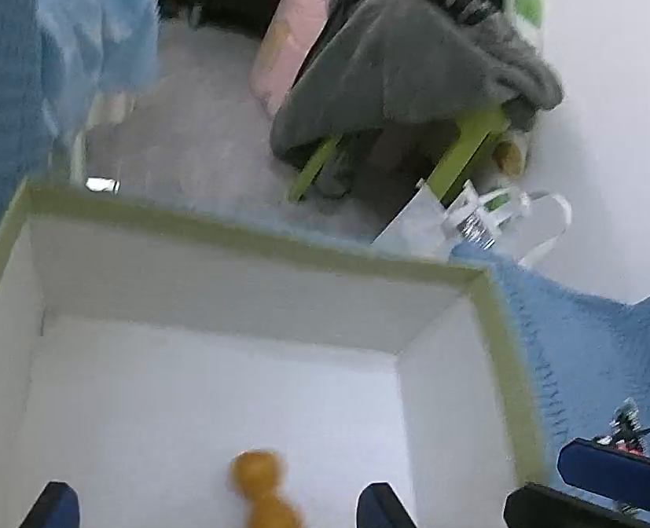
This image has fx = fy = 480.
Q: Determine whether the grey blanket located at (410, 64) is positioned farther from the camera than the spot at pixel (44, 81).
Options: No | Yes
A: Yes
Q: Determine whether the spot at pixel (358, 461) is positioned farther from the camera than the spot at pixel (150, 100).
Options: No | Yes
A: No
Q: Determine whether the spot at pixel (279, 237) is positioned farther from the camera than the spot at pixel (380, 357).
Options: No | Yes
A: No
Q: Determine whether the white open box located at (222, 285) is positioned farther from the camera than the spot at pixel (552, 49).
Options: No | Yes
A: No
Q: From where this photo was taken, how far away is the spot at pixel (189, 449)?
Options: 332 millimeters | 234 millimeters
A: 234 millimeters
